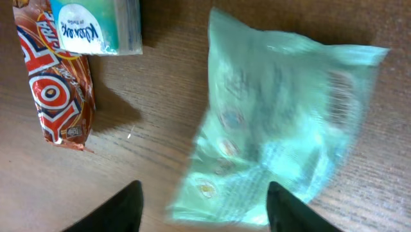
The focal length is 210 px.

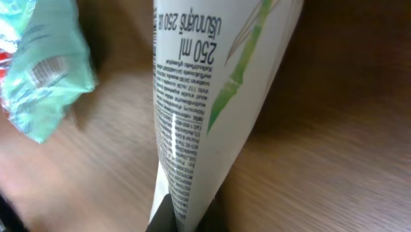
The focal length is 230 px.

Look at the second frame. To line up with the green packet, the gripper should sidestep left.
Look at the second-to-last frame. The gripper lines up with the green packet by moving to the right.
